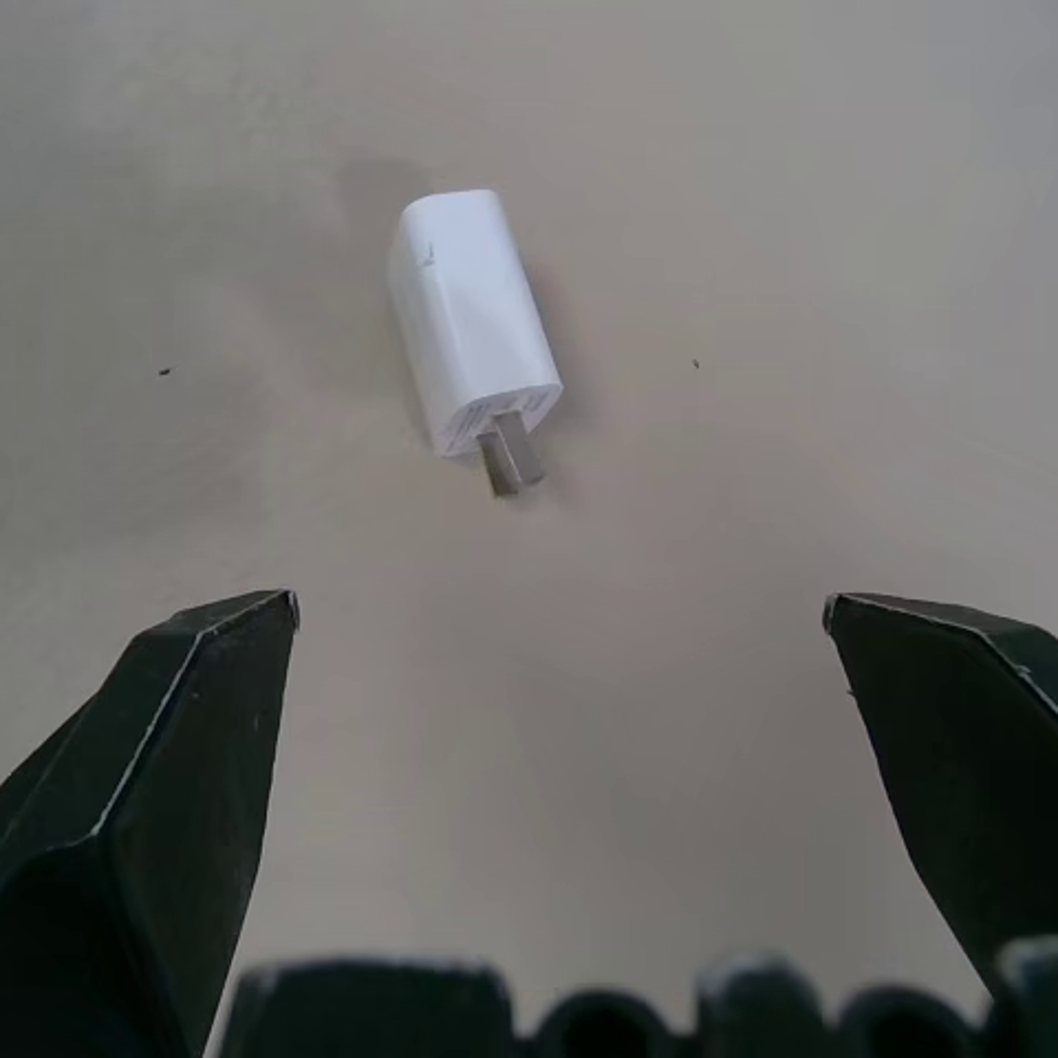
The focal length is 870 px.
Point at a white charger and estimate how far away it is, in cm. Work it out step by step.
Location: (468, 314)
Edges: (432, 197), (519, 488)
Size in pixels = √((519 - 432)² + (488 - 197)²) = 304 px
Physical size ≈ 6.9 cm
Distance = focal length · physical size / size in pixels = 870 · 6.9 / 304 = 19.7 cm
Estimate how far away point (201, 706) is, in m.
0.07
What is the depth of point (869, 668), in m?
0.09
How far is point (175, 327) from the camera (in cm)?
20.6
